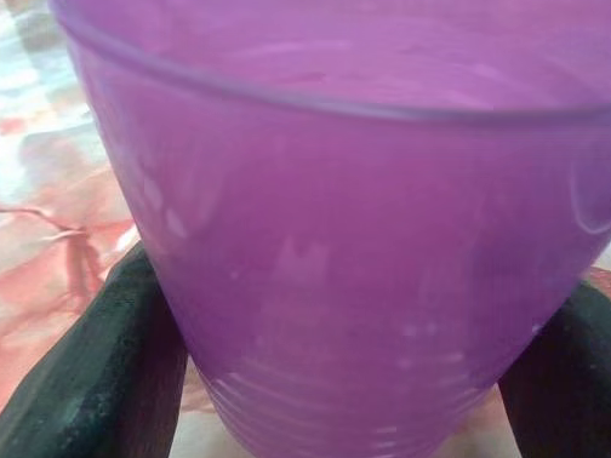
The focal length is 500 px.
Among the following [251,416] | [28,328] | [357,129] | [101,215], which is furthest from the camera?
[101,215]

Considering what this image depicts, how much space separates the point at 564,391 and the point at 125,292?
61mm

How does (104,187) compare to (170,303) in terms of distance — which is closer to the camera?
(170,303)

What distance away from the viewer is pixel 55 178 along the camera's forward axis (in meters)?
0.204

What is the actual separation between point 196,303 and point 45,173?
17.6cm

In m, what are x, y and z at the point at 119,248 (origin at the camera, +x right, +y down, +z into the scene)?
(-0.063, 0.007, 0.166)

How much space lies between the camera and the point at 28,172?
0.209 meters

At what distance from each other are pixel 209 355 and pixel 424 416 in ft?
0.107

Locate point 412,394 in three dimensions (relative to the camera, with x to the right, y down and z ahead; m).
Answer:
(0.014, 0.022, 0.065)

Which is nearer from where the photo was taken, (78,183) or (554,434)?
(554,434)

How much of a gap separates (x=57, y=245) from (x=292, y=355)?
139 millimetres

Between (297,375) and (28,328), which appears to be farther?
(28,328)

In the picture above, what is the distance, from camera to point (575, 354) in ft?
0.210

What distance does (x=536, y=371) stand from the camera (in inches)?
2.77

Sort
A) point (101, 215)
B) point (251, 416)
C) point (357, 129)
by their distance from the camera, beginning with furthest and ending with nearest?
1. point (101, 215)
2. point (251, 416)
3. point (357, 129)

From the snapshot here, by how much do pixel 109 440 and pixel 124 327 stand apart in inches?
0.55

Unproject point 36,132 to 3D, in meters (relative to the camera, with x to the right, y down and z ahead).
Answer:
(-0.131, -0.047, 0.239)

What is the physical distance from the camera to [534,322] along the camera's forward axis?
6.8cm

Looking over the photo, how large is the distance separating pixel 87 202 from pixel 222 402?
133 millimetres

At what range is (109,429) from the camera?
55 millimetres

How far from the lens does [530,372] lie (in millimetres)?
71

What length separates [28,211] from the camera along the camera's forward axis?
18.6cm

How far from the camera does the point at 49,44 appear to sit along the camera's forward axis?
1.111 ft
